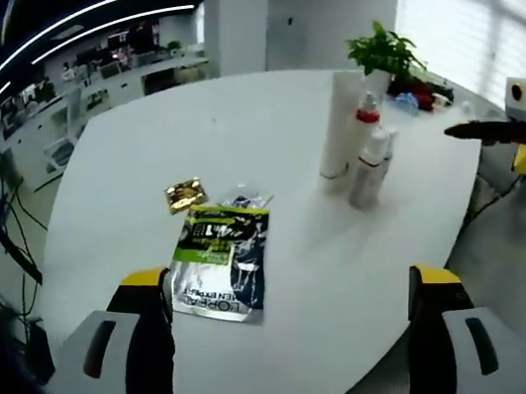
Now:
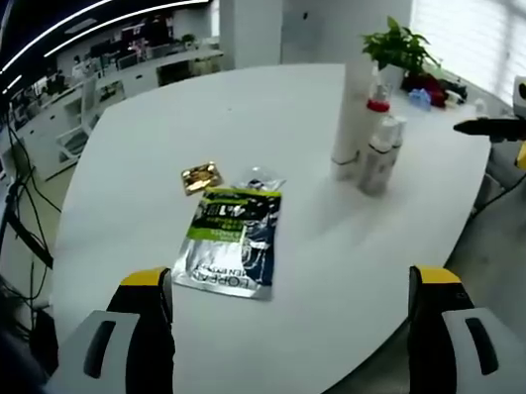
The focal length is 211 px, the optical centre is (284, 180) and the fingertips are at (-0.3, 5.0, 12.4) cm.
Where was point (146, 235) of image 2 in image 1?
[132, 256]
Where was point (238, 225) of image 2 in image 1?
[225, 246]
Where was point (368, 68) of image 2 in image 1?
[358, 78]
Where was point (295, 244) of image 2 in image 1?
[286, 263]
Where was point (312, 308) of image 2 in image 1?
[306, 329]
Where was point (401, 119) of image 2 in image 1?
[392, 129]
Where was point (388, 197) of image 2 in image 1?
[379, 209]
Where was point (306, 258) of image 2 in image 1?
[297, 279]
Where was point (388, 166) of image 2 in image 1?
[379, 179]
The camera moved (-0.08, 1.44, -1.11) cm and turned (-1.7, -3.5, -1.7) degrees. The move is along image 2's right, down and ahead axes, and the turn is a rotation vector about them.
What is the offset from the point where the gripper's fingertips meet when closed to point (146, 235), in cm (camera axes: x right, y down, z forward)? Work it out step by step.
Match in image 1: (132, 256)
Lens distortion: too large to triangulate
Depth by eye ≈ 23.8 cm
Right of the camera ≈ -19.2 cm
Down from the camera ≈ 7.5 cm
Offset = (right, down, depth) - fingertips = (-19.2, 7.5, 23.8) - (-0.3, 5.0, 12.4) = (-18.9, 2.5, 11.4) cm
If I closed now, would that point be between the fingertips? no
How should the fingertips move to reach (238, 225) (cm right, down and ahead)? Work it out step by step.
Match in image 1: (225, 246)
Lens distortion: too large to triangulate
Depth by eye ≈ 26.0 cm
Right of the camera ≈ -5.9 cm
Down from the camera ≈ 5.7 cm
Offset = (right, down, depth) - fingertips = (-5.9, 5.7, 26.0) - (-0.3, 5.0, 12.4) = (-5.6, 0.7, 13.6) cm
If I closed now, would that point be between the fingertips? no
